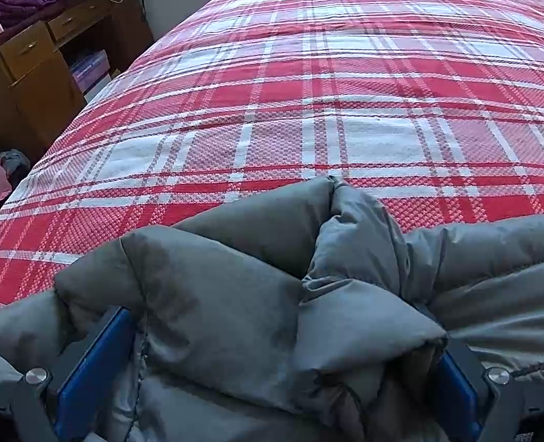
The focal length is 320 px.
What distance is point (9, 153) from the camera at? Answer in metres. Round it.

1.08 metres

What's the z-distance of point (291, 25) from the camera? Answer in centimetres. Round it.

34 centimetres

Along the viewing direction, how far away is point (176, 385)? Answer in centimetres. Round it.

10 centimetres

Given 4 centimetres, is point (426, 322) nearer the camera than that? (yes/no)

no

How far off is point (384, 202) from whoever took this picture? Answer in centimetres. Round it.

14 centimetres

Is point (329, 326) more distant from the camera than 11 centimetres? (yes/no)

no

